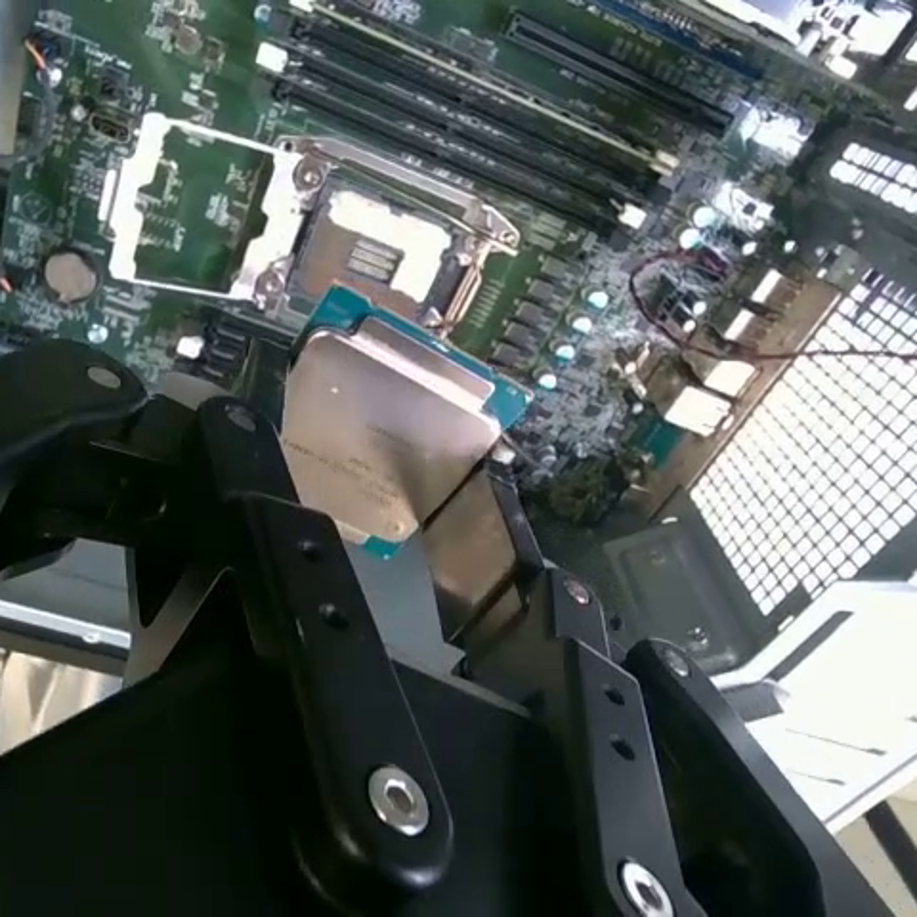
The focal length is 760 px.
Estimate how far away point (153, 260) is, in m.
0.31
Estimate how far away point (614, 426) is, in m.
0.35
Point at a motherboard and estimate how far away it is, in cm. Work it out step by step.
Location: (474, 163)
Edges: (23, 106), (748, 270)
Apparent size = √((748 − 23)² + (270 − 106)²) = 743 px
Real size ≈ 28.8 cm
Depth = focal length × real size ÷ apparent size = 760 × 28.8 ÷ 743 = 29.5 cm
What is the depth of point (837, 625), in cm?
24.2
